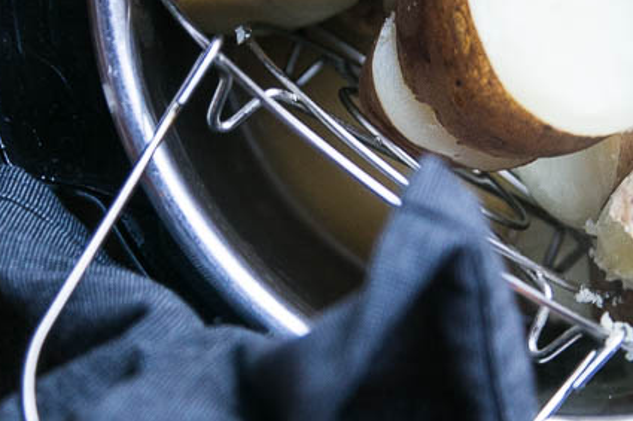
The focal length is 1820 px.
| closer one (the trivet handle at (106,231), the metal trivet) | The trivet handle |
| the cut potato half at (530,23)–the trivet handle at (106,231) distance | 108 millimeters |
